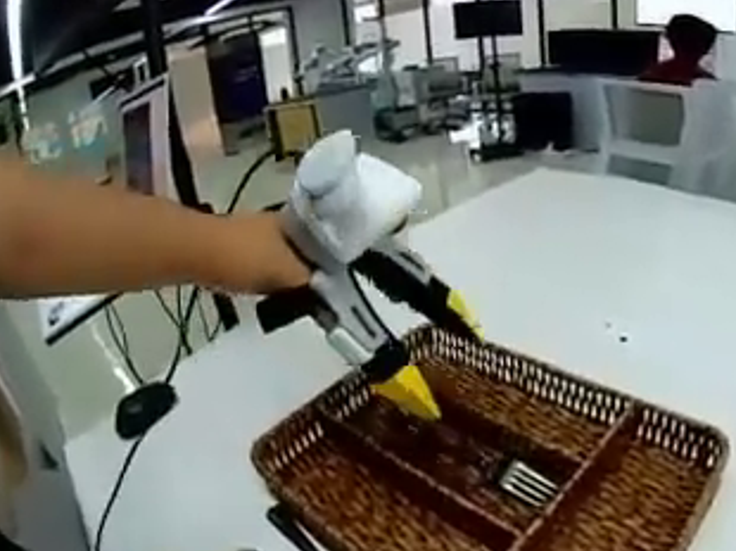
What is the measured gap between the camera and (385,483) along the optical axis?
422mm

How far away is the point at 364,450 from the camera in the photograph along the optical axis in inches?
17.18

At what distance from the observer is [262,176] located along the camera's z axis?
553.3 centimetres

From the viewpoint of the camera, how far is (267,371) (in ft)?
2.119

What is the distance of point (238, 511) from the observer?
1.443ft

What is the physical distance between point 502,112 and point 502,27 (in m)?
1.069

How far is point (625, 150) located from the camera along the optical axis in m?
2.064

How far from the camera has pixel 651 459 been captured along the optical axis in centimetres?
36.1

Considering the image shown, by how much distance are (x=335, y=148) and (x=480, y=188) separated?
3.769m

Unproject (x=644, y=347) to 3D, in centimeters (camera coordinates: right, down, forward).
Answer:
(31.9, 8.0, 51.3)

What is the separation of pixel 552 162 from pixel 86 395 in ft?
13.436

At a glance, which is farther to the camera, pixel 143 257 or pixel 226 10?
pixel 226 10

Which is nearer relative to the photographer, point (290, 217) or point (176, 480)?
point (290, 217)

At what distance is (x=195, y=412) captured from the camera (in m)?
0.602

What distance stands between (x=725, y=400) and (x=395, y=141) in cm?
582.8

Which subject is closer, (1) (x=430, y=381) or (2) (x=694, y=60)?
(1) (x=430, y=381)

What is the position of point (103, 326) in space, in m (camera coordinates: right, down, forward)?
(-1.927, 0.275, 3.223)
